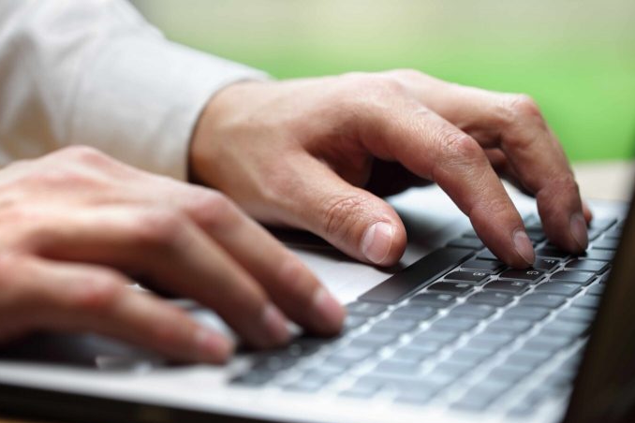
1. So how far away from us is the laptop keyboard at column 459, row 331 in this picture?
approx. 66.3cm
